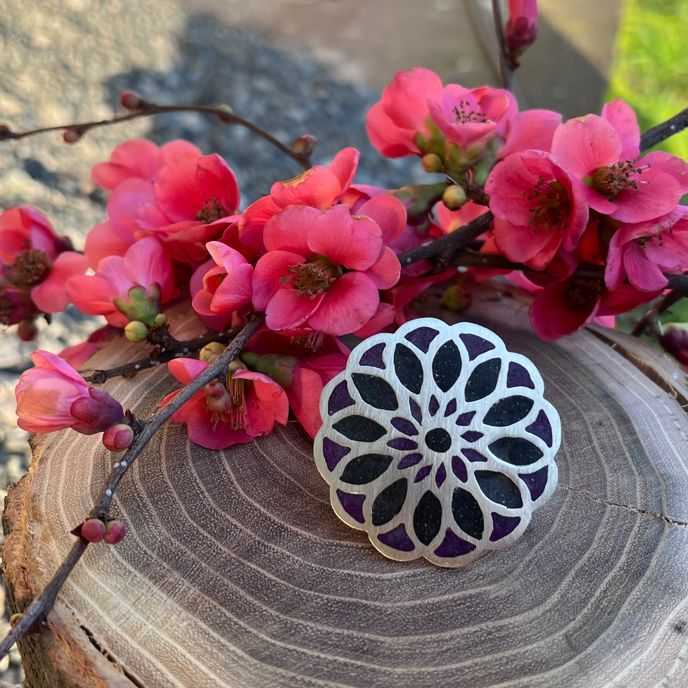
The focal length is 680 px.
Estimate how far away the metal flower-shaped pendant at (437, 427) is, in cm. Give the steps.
Edge pixels: (437, 319), (437, 565)
Real size ≈ 5.4 cm
Size in the image = 565 - 319 = 246 px
Distance from the camera = focal length · real size / size in the image = 680 · 5.4 / 246 = 14.9 cm
